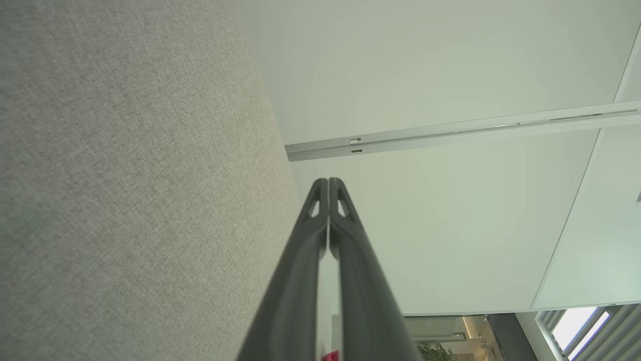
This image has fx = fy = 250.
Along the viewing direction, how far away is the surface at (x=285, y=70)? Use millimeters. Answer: Its depth is about 694 millimetres.
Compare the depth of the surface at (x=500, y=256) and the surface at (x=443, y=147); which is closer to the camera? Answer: I'd say the surface at (x=443, y=147).
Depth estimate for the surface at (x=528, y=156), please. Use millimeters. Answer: Roughly 717 millimetres from the viewpoint.
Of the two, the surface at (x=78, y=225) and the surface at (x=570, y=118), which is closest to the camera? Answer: The surface at (x=78, y=225) is closer to the camera.
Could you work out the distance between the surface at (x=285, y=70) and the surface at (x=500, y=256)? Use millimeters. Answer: roughly 1035 millimetres
